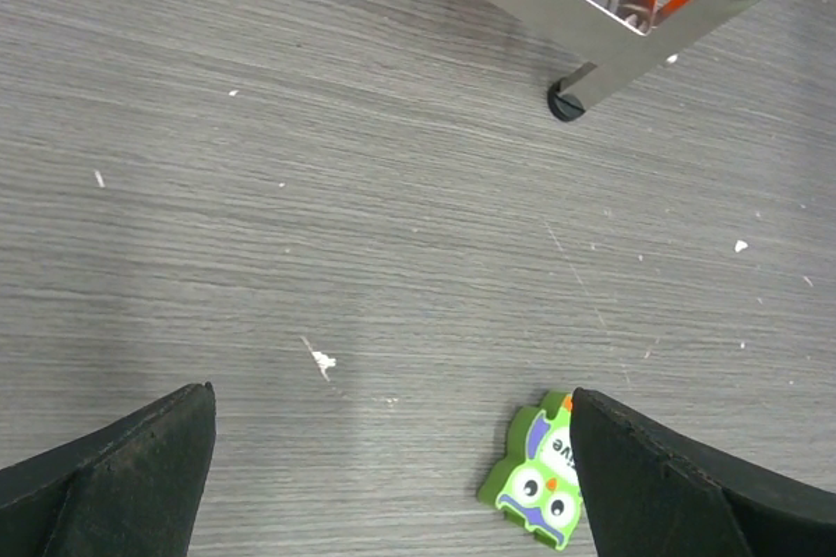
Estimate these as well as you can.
lateral move to align with the small green owl tile (mm) = right 66
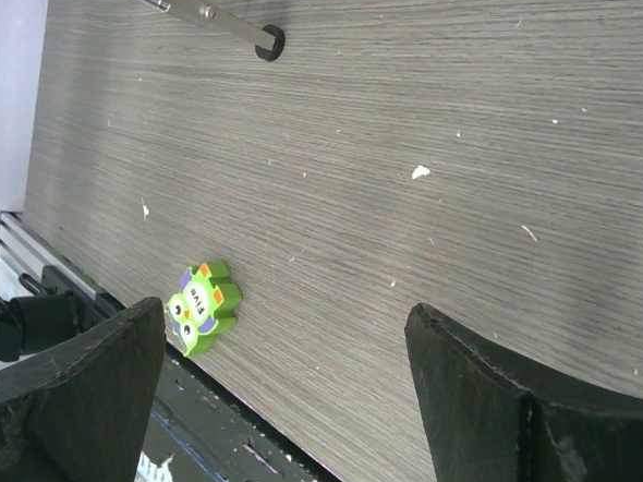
lateral move to align with the small green toy (mm) = left 62
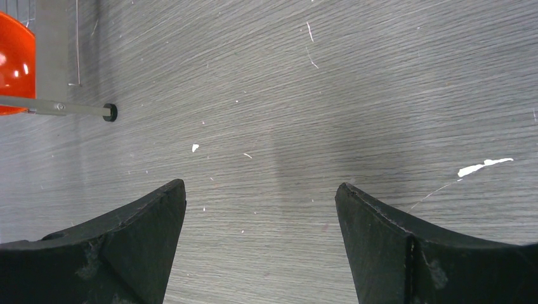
lateral move to align with the orange bowl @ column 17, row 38 (mm) = left 269
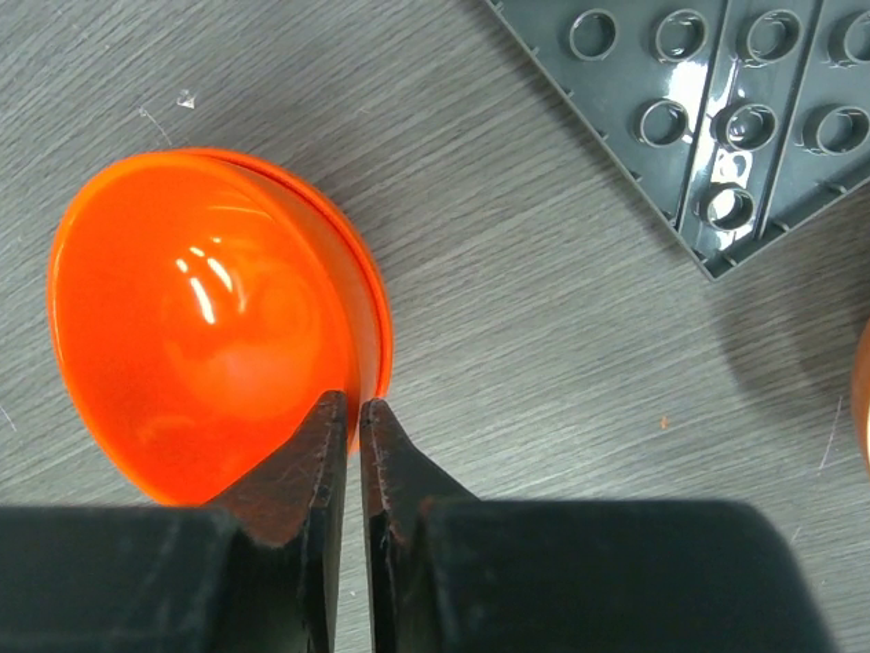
lateral move to align with the orange bowl @ column 218, row 310 (mm) = left 43
